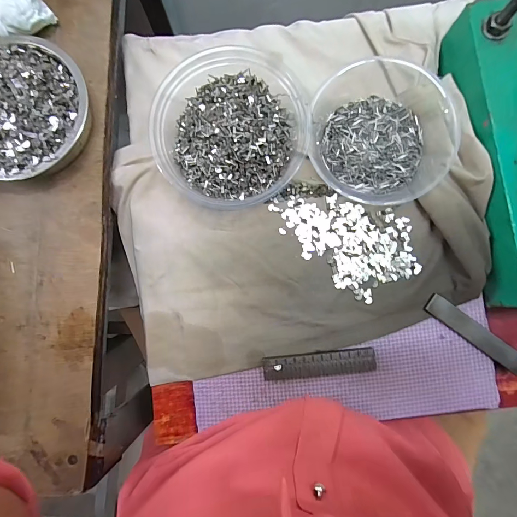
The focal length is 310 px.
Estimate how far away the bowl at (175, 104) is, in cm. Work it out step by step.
Edge pixels: (229, 45), (229, 210)
Actual span ≈ 14.9 cm
Span in the image = 210 - 45 = 165 px
Distance from the camera = focal length · actual span / span in the image = 310 · 14.9 / 165 = 28.0 cm
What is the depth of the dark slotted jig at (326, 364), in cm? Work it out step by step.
Edge pixels: (263, 371), (375, 358)
Actual span ≈ 9.9 cm
Span in the image = √((375 - 263)² + (371 - 358)²) = 113 px
Distance from the camera = focal length · actual span / span in the image = 310 · 9.9 / 113 = 27.2 cm
